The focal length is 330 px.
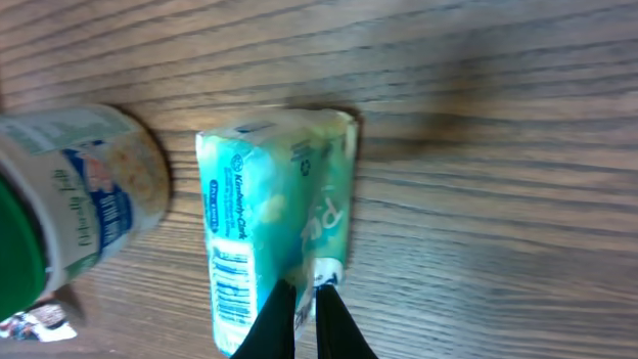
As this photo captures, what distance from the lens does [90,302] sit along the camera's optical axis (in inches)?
8.38

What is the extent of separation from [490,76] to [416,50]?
0.02 metres

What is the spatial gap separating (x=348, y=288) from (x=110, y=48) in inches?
5.84

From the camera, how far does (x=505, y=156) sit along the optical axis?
4.39 inches

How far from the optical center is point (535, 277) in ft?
0.40

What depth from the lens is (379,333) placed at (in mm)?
153

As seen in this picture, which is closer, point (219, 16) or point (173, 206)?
point (219, 16)

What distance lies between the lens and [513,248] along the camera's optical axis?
12.1 cm

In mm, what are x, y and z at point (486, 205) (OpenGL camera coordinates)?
(60, -9, -119)

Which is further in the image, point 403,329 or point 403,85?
point 403,329

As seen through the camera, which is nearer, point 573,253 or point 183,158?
point 573,253

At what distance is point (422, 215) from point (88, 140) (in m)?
0.13

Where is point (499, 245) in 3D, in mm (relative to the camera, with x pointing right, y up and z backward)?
(67, -25, -123)

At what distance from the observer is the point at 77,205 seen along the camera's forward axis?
0.11 metres

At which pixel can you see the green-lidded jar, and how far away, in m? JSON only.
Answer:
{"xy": [61, 200], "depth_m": 0.106}

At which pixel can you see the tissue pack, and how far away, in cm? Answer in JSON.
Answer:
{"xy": [269, 200], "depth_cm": 8.0}

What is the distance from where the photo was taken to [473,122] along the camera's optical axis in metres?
0.11

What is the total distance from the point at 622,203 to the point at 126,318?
25.4 centimetres

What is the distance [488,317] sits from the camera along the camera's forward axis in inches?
5.27
